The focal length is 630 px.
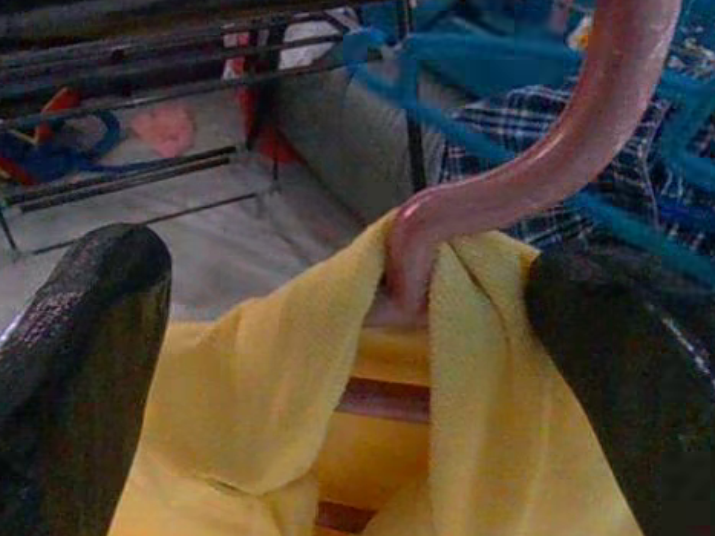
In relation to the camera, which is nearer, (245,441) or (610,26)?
(610,26)

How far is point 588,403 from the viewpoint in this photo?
0.293ft

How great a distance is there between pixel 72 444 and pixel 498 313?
63 mm

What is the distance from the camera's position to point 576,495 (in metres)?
0.101

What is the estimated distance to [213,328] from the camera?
106 millimetres

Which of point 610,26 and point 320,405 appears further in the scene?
point 320,405

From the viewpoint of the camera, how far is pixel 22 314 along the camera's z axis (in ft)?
0.229

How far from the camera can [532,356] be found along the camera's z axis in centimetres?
9.9

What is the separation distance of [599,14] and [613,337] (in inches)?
1.56

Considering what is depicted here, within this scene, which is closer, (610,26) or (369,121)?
(610,26)

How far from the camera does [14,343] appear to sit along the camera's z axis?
0.064 m

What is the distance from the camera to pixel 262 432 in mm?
106

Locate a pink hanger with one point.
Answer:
[594, 92]

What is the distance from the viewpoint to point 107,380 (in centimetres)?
7.2

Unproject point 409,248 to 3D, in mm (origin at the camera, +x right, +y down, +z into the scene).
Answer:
(7, -3, 89)

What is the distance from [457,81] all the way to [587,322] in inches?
33.28

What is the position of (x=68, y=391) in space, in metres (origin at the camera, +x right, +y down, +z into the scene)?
(-0.029, 0.012, 0.062)

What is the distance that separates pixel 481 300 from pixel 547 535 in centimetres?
4.0
